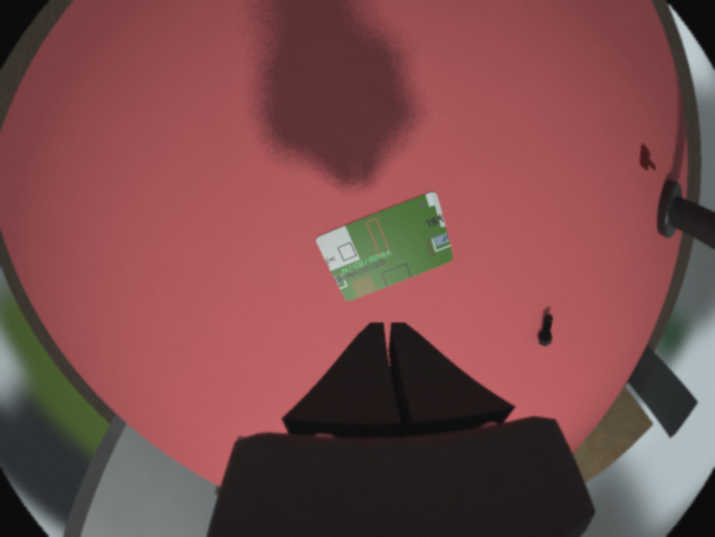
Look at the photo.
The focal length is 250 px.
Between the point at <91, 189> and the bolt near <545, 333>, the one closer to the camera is the point at <91, 189>.
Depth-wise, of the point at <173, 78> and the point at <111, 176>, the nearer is the point at <173, 78>.
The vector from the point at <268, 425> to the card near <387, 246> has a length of 26.5 centimeters.
